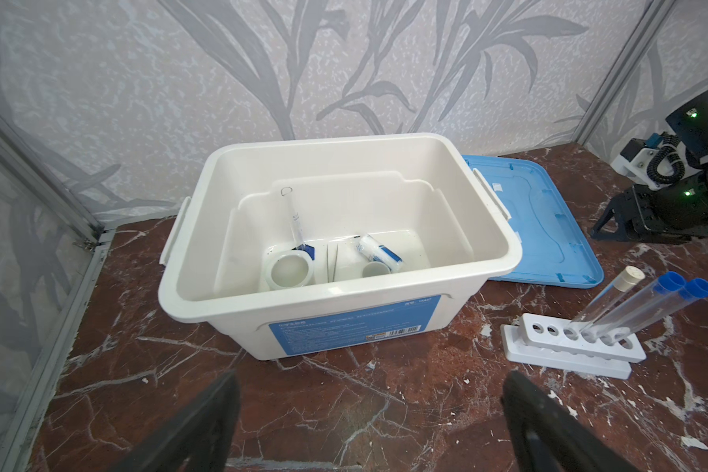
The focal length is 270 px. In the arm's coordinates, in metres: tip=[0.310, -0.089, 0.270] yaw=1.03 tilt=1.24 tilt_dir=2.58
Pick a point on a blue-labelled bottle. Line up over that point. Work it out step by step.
Blue-labelled bottle: pixel (377, 251)
Spot straight below the gripper: below the picture
Offset right in the picture ≈ 0.024 m
Offset up in the picture ≈ 0.253 m
Picture right, in the arm's axes = (cos(yaw), sin(yaw)) = (cos(1.03), sin(1.03)) = (0.515, 0.857)
Picture up, in the arm's axes = (-sin(yaw), cos(yaw)) = (-0.857, 0.515)
Move = offset right * picture right + offset up * picture up = 0.024 * (0.515, 0.857) + 0.253 * (-0.857, 0.515) = (-0.204, 0.151) m
Goal = tip + move = (0.310, -0.089) + (-0.204, 0.151) = (0.106, 0.062) m
Length of the move = sqrt((-0.204)^2 + 0.151^2) = 0.254 m
Lined up to begin with (within 0.02 m)? 0.254 >= 0.02, so no
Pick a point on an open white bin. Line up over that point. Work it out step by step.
Open white bin: pixel (191, 263)
Spot straight below the gripper: below the picture
Offset right in the picture ≈ -0.159 m
Offset up in the picture ≈ 0.126 m
Picture right, in the arm's axes = (cos(yaw), sin(yaw)) = (cos(1.03), sin(1.03)) = (0.515, 0.857)
Picture up, in the arm's axes = (-sin(yaw), cos(yaw)) = (-0.857, 0.515)
Move = offset right * picture right + offset up * picture up = -0.159 * (0.515, 0.857) + 0.126 * (-0.857, 0.515) = (-0.190, -0.071) m
Goal = tip + move = (0.310, -0.089) + (-0.190, -0.071) = (0.120, -0.160) m
Length of the move = sqrt((-0.190)^2 + (-0.071)^2) = 0.203 m
Lined up to begin with (within 0.02 m)? 0.203 >= 0.02, so no
